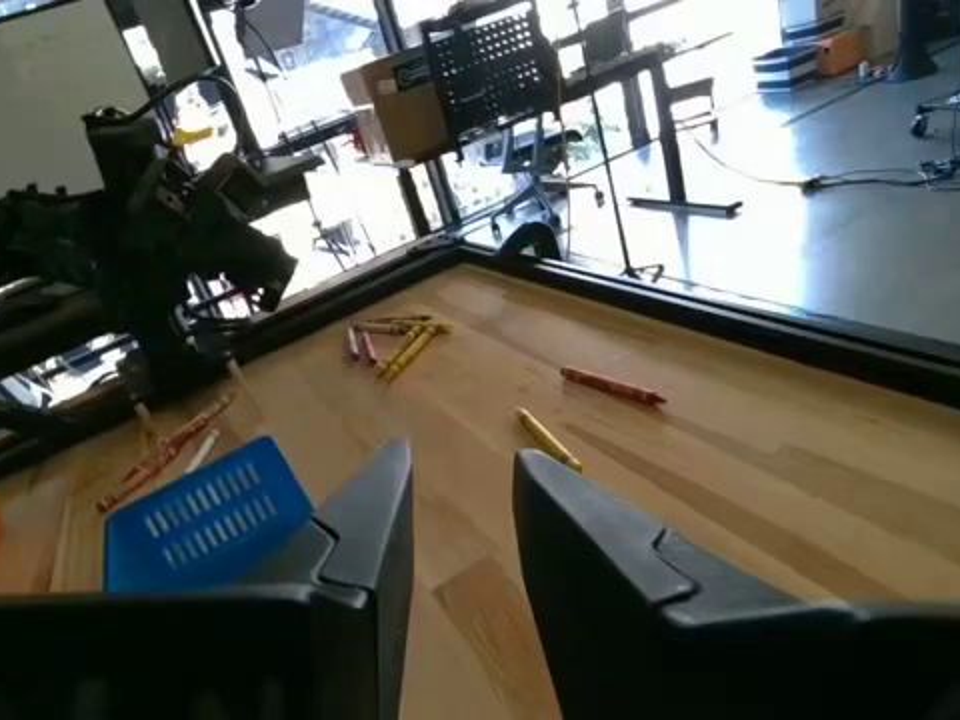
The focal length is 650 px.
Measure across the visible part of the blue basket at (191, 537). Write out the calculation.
Real span ≈ 12.0 cm
Edge pixels: (104, 581), (296, 482)
Apparent span = √((296 - 104)² + (581 - 482)²) = 216 px
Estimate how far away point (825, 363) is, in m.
0.40
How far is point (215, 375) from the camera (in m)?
0.73
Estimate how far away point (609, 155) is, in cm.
367.5
